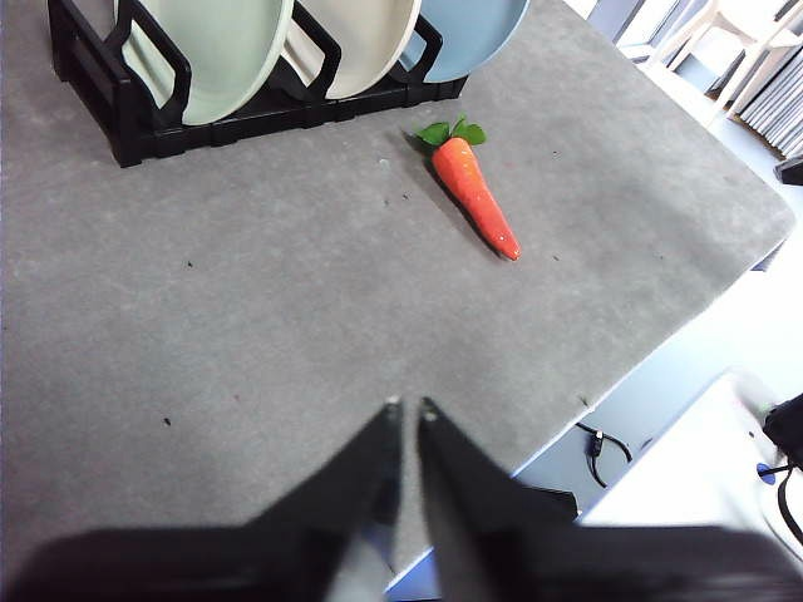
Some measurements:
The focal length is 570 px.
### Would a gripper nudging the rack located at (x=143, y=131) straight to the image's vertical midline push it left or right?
Right.

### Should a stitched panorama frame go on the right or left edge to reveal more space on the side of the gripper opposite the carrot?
Left.

